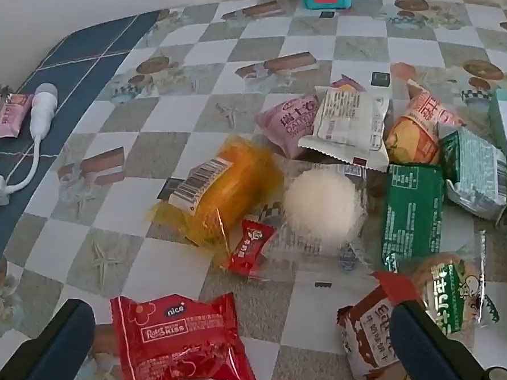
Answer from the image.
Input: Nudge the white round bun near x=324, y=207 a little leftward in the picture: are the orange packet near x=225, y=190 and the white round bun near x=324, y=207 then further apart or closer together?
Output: Closer together.
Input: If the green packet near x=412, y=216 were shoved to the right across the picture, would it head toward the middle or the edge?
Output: The edge.
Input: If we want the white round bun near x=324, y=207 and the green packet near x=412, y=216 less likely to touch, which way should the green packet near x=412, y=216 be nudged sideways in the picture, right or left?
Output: Right.
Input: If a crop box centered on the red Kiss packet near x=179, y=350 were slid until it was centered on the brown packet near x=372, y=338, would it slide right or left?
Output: Right.
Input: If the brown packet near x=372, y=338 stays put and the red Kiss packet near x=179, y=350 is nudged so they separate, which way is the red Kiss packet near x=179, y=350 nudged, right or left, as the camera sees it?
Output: Left.
